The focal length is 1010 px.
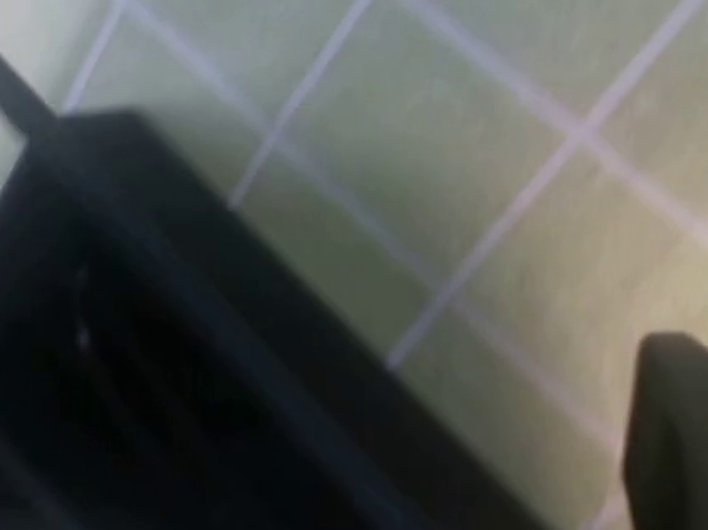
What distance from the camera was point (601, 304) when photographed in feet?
0.61

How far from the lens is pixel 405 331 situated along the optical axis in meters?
0.21

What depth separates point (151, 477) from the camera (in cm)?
21.8

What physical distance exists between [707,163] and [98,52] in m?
0.14

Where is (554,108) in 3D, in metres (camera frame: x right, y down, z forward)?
(0.037, -0.029, 0.187)

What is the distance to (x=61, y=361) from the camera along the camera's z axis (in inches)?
8.94

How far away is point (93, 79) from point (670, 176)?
131 mm

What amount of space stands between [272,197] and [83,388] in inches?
2.38

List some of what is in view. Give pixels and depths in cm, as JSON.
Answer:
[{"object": "case", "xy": [128, 364], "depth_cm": 22.0}]

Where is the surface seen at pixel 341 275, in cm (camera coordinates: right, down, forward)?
(-0.3, 0.2, 21.2)

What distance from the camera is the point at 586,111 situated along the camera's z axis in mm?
185

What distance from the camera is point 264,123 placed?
21.5 cm

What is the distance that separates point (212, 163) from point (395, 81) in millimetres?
47

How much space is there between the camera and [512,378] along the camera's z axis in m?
0.20

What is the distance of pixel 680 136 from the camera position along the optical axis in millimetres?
178
